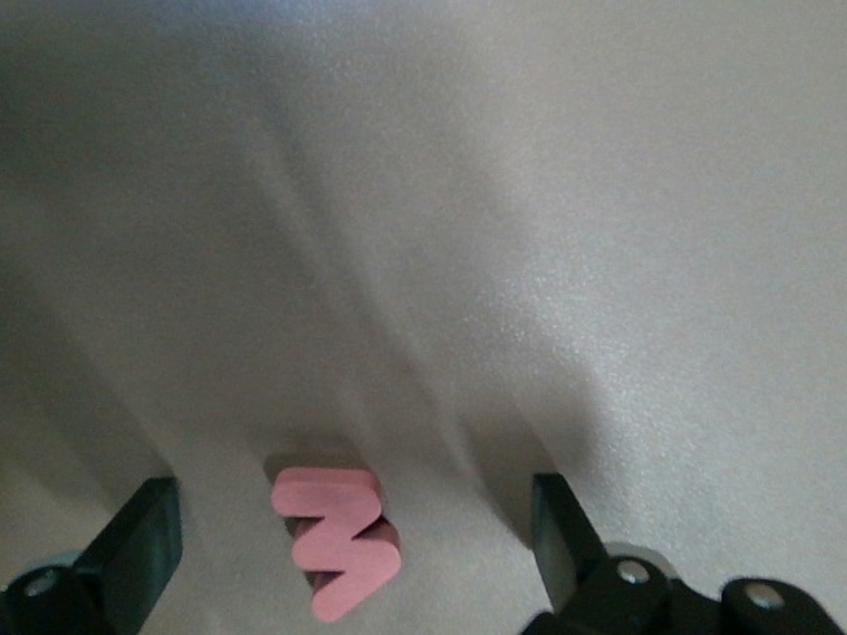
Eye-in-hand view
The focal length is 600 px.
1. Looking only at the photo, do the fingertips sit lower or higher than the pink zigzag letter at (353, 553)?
higher
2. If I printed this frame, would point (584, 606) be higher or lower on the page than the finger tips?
lower
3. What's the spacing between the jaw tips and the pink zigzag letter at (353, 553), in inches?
1.1 inches
